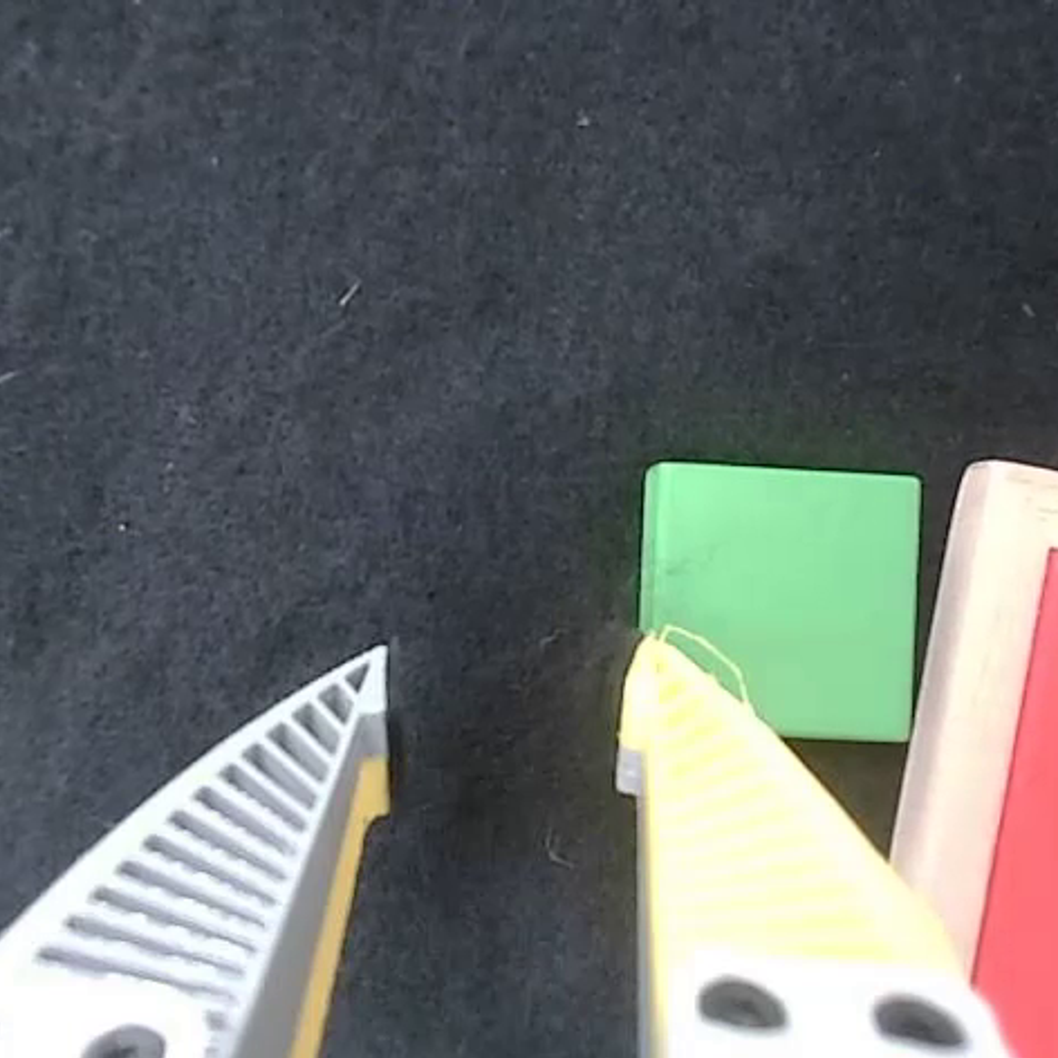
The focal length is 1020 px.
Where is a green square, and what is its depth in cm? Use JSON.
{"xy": [783, 595], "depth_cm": 13.2}
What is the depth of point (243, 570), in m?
0.137
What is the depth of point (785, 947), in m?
0.076
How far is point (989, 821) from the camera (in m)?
0.133
